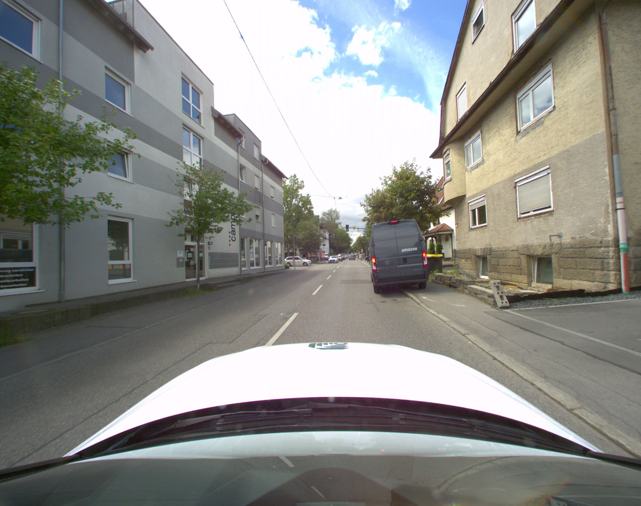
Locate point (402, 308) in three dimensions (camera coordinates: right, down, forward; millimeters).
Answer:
(2206, 1594, 6806)

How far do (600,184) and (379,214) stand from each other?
12879 millimetres

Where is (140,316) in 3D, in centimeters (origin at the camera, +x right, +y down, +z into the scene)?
(-539, 188, 701)

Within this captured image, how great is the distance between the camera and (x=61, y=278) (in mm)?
7717

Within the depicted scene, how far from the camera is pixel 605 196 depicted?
6.26 meters

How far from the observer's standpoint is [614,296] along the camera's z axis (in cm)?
590

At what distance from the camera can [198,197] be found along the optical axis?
10.0 m

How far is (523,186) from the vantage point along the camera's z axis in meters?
9.11

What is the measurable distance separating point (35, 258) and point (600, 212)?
16.3 m

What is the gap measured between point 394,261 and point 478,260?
671cm

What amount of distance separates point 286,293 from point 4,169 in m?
8.01

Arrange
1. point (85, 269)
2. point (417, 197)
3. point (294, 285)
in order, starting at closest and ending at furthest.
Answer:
1. point (85, 269)
2. point (294, 285)
3. point (417, 197)

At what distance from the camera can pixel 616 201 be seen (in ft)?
20.0

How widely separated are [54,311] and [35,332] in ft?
2.22

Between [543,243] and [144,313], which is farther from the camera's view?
[543,243]

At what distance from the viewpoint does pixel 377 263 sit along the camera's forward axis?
8879 mm

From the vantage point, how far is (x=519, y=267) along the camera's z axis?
9429mm

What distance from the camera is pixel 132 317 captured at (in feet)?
22.6

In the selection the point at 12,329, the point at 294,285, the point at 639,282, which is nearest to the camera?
the point at 12,329

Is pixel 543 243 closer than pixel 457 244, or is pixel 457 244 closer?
pixel 543 243

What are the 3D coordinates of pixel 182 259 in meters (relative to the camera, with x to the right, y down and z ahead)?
(-7.55, 0.40, 12.69)

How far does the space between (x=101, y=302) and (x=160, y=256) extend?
4.14 metres
